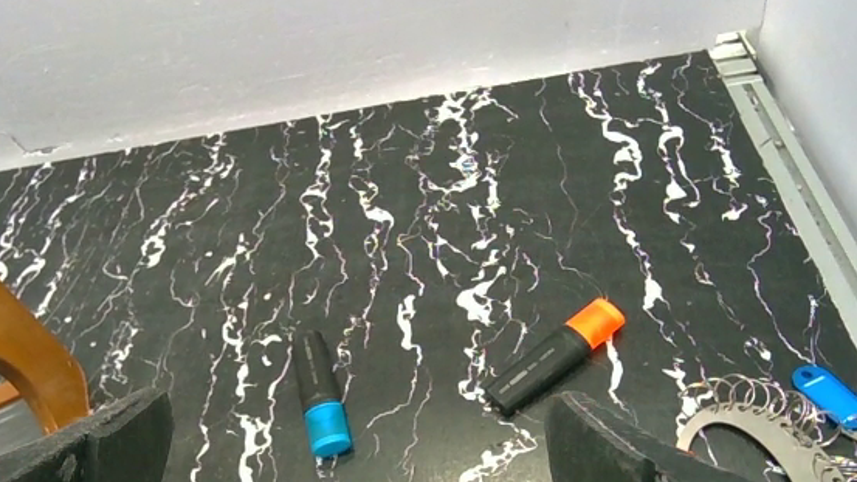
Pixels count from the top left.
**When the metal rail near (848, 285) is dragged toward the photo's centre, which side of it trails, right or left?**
right

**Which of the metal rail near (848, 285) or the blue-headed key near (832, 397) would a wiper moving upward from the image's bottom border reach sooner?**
the blue-headed key

